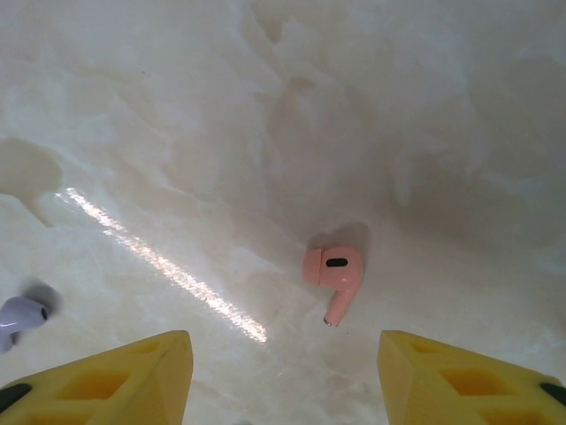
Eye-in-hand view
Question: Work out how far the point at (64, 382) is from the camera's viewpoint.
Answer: roughly 65 mm

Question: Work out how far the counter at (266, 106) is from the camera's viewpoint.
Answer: roughly 118 mm

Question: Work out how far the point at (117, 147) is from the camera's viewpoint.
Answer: roughly 125 mm

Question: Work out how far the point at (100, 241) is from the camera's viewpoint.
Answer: roughly 135 mm

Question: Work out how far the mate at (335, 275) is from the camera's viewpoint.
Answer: roughly 119 mm

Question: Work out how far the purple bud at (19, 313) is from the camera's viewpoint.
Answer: roughly 137 mm

